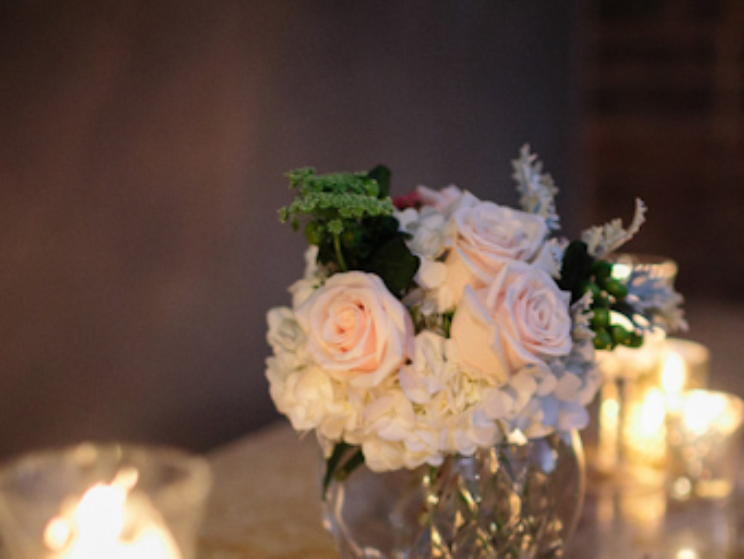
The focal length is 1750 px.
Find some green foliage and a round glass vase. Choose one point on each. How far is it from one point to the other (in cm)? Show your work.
Green foliage: pixel (352, 223), depth ≈ 92.2 cm
Round glass vase: pixel (461, 522), depth ≈ 98.4 cm
Offset across the image ≈ 17.0 cm
Depth offset = 98.4 − 92.2 = 6.2 cm
Straight-line distance = √(offset across the image² + depth offset²) = √(17.0² + 6.2²) = 18.1 cm
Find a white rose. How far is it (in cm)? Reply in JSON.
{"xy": [511, 322], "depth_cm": 89.3}
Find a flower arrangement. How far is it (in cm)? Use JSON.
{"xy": [446, 317], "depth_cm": 92.9}
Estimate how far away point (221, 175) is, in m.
1.327
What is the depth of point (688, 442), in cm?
122.3
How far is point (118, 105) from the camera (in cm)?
119.5
